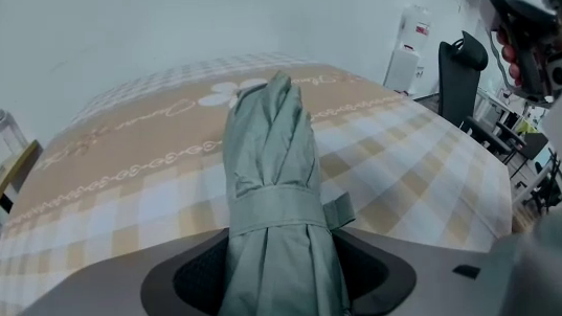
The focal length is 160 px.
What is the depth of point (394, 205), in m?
0.132
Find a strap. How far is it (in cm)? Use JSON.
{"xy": [268, 207], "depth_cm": 8.8}
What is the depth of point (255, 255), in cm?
7.4
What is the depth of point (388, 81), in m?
1.366
